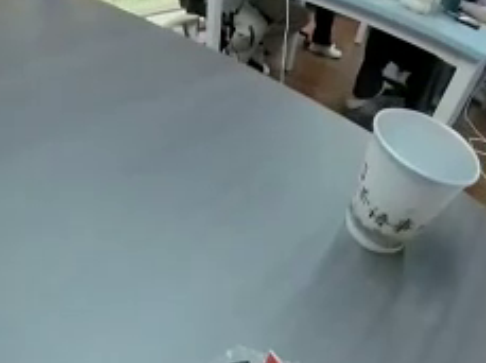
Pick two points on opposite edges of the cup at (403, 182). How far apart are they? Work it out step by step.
True size: about 6.7 cm
Endpoints: (365, 144), (436, 215)
Size in pixels = sqrt((436 - 365)^2 + (215 - 144)^2) = 100 px
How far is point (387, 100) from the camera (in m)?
2.021
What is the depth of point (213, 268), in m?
0.215
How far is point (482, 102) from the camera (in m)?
2.404
